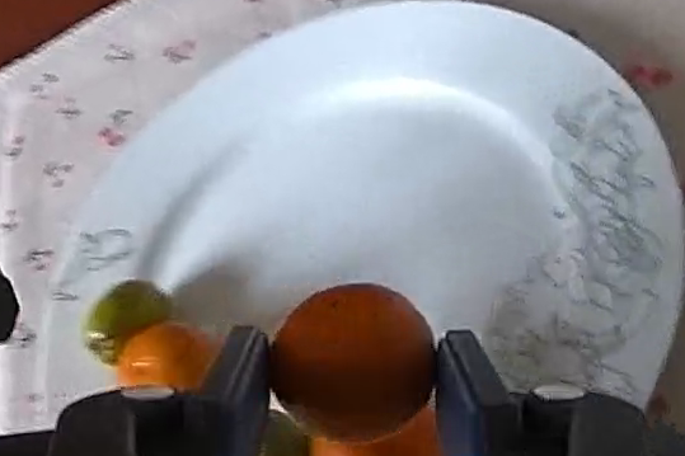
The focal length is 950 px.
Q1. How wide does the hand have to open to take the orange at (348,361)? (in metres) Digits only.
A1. 0.024

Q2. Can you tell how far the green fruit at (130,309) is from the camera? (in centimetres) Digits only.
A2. 27.6

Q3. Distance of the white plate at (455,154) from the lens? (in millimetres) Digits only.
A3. 289

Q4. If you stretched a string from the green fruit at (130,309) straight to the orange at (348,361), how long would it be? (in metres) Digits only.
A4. 0.158

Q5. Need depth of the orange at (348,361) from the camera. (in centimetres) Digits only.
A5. 13.4

